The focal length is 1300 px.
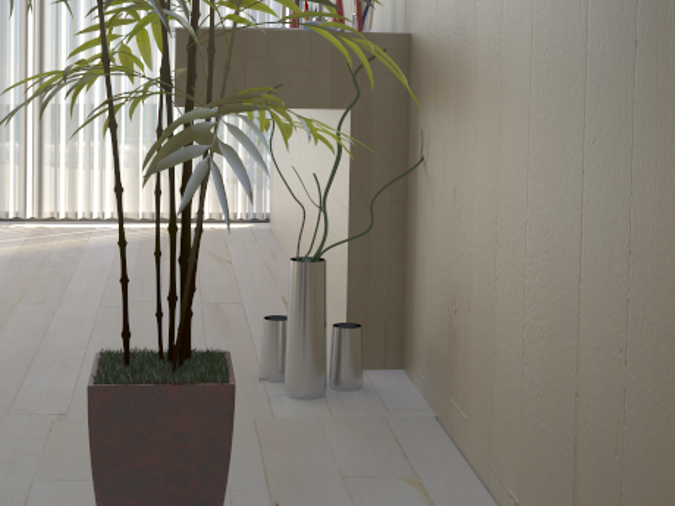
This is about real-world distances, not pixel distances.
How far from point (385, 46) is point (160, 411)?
1354 millimetres

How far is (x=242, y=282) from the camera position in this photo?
413cm

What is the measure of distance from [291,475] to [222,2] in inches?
38.6

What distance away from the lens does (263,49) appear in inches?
114

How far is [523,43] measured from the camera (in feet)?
6.49

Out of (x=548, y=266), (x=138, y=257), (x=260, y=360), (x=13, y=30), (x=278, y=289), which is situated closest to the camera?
(x=548, y=266)

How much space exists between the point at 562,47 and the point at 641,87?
31 centimetres

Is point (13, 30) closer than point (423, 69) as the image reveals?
No

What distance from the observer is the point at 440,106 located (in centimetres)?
259

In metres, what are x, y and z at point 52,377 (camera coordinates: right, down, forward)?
(-0.63, 0.27, 2.90)

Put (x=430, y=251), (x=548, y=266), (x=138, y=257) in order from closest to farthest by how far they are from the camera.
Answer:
(x=548, y=266) < (x=430, y=251) < (x=138, y=257)

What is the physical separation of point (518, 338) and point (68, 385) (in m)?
1.19

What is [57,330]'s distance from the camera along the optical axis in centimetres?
337

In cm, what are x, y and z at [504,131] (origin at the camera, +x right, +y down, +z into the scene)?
(27, -20, 210)

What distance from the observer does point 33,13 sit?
207 inches

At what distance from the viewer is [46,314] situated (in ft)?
11.7

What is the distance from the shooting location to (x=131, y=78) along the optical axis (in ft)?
6.69

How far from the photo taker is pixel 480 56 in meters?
2.25

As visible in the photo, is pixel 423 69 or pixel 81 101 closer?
pixel 423 69

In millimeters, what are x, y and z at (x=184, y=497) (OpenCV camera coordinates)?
(-212, 336, 1834)

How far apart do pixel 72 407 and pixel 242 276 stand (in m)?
1.61

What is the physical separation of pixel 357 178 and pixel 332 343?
0.39 metres

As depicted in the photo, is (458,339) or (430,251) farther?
(430,251)
